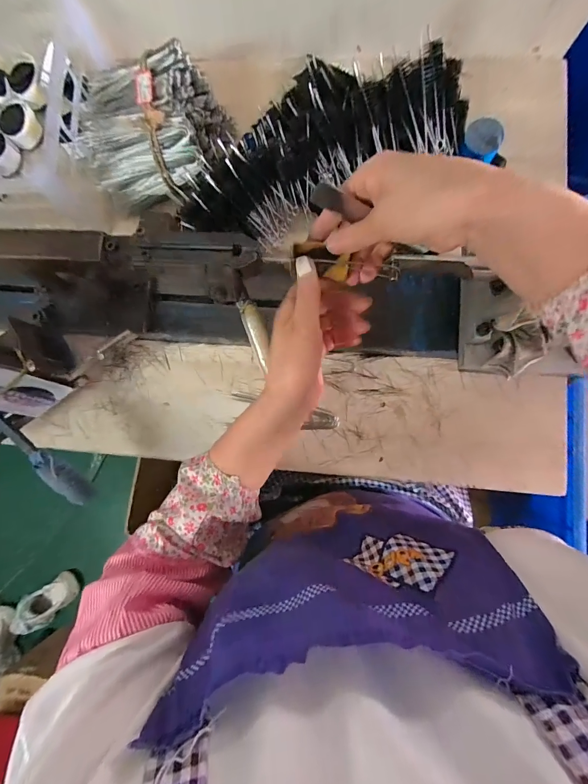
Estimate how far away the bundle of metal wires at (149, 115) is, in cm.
42.7
